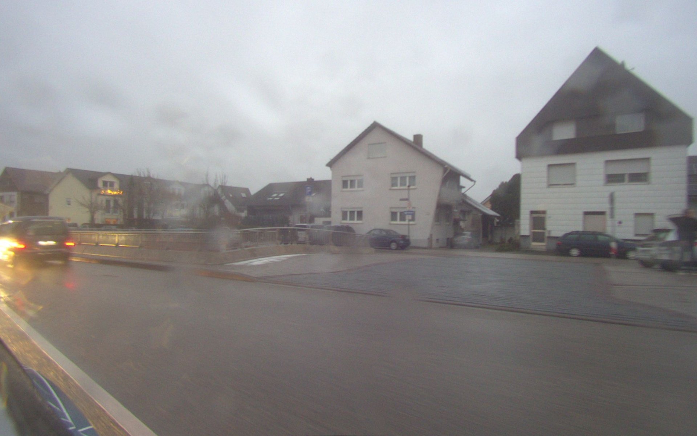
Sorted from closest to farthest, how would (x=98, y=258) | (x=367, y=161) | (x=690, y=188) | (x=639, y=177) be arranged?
(x=98, y=258), (x=690, y=188), (x=639, y=177), (x=367, y=161)

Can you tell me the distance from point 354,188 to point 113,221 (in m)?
42.0

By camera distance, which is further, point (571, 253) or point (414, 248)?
point (414, 248)

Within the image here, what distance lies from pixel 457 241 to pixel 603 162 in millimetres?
10974

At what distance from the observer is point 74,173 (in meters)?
53.7

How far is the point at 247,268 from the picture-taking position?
1069 cm

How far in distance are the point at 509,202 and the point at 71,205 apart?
6410 cm

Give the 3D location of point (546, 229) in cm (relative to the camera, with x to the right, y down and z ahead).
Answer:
(1379, 80, 2453)

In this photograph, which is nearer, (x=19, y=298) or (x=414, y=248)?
(x=19, y=298)

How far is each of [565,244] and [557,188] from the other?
4.47 meters

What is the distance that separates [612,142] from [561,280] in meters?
19.3

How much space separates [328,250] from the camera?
16.2 meters

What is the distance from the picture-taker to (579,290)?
273 inches

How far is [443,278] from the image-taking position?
847 cm

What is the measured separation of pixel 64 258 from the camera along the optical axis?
12472 mm

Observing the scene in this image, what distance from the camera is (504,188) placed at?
2090 inches

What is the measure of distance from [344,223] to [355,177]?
160 inches

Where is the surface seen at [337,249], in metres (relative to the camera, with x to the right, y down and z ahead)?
(-0.27, 1.45, 16.80)

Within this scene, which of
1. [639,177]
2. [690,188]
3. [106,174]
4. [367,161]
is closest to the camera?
[690,188]

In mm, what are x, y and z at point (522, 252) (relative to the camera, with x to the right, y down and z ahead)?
(11738, 2261, 23649)

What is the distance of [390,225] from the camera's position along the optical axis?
29.8 metres

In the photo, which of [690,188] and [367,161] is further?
[367,161]

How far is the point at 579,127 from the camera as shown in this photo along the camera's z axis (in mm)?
23315
